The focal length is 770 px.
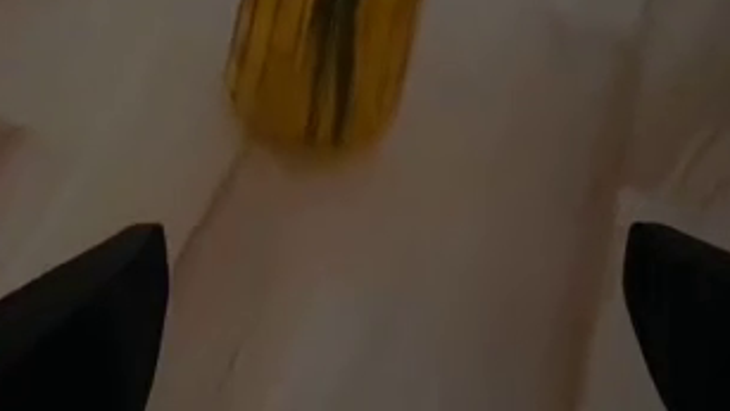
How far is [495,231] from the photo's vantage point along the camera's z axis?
0.29 metres

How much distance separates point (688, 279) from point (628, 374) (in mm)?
192

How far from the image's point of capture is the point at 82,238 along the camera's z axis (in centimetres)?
25.6

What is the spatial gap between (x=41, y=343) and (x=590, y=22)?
0.32 metres

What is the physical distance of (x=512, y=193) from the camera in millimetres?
297

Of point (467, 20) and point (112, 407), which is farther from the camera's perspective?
point (467, 20)

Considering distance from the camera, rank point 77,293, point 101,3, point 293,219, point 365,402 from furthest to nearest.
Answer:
point 101,3
point 293,219
point 365,402
point 77,293

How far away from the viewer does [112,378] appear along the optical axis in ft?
0.29

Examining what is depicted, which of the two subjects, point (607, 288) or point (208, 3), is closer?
point (607, 288)

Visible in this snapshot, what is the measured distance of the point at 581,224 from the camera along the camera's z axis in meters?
0.30

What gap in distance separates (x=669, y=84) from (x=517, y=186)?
9.7 centimetres

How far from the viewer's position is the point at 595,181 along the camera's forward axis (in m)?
0.31

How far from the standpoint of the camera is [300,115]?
270 mm

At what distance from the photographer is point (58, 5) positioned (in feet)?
0.98

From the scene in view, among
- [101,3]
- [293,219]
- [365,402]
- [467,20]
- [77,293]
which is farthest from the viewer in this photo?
[467,20]

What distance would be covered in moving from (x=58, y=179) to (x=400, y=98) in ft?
0.44

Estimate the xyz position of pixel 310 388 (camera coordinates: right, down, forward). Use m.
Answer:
(-0.018, 0.057, 0.248)

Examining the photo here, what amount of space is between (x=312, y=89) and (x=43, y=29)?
4.61 inches

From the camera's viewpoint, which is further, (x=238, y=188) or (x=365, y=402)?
(x=238, y=188)

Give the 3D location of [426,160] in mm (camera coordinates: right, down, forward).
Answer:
(23, -18, 297)

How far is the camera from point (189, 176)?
27.5 cm

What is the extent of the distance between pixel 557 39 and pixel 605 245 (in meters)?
0.10

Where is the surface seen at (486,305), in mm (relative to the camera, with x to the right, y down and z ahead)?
(42, 34, 273)
